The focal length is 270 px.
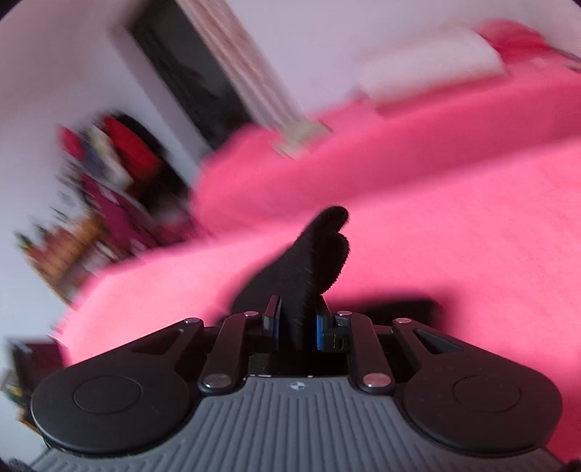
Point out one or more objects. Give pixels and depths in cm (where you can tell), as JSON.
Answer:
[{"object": "dark doorway", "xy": [189, 73], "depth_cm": 165.0}, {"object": "black pants", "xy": [312, 254]}]

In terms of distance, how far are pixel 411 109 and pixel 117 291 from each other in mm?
1030

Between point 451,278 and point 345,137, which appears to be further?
point 345,137

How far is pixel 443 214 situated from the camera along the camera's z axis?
30.8 cm

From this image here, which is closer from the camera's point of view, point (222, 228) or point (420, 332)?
point (420, 332)

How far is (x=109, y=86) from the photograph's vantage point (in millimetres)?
1521

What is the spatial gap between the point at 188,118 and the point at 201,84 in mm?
311

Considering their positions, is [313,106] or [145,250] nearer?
[313,106]

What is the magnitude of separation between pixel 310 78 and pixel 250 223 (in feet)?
2.77

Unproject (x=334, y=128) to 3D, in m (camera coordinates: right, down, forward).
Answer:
(0.147, -0.396, 0.957)

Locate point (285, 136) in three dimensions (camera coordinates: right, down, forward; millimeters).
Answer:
(-38, -413, 1100)

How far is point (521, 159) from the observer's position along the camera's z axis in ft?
0.90

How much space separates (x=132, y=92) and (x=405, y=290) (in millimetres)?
2173

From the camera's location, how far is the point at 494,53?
0.49 metres

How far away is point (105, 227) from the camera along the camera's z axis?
5.195 ft

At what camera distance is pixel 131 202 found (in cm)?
175.2

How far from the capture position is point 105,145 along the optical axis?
5.000ft

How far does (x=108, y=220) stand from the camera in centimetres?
155.8
